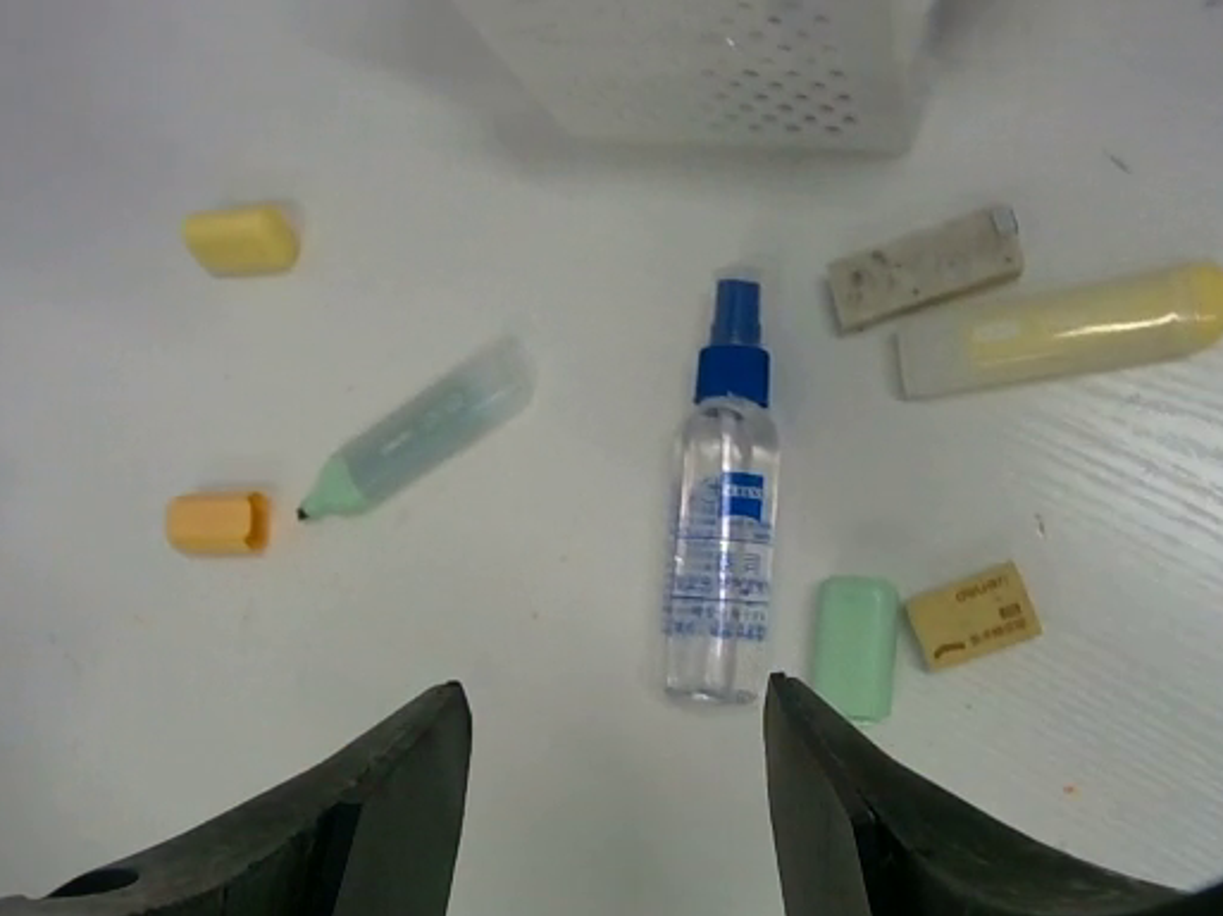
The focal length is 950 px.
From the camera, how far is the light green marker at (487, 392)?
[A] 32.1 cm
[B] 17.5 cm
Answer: [A]
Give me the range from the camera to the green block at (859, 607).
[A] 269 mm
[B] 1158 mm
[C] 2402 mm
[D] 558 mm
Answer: [A]
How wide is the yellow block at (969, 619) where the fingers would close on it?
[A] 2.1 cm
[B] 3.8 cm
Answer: [A]
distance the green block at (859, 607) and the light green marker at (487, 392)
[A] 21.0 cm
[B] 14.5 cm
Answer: [B]
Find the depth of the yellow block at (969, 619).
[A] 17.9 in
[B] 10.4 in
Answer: [B]
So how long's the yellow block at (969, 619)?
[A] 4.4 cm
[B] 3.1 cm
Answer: [B]
